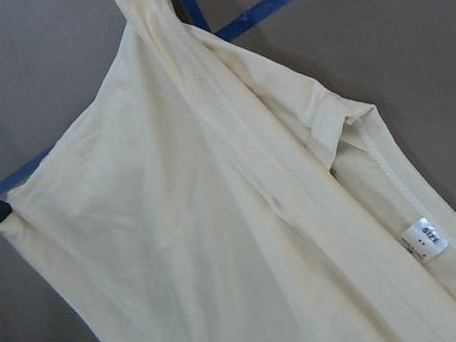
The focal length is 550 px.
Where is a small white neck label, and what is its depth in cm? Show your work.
Position in the image: (423, 240)
Edge pixels: (410, 227), (436, 255)
Apparent size = sqrt((436 - 410)**2 + (255 - 227)**2) = 38 px
Real size ~ 2.0 cm
Depth = focal length * real size / apparent size = 550 * 2.0 / 38 = 28.9 cm
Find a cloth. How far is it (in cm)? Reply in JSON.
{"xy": [220, 210], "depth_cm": 35.4}
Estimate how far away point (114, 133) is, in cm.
37.7
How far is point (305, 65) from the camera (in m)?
0.321
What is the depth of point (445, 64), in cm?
28.4
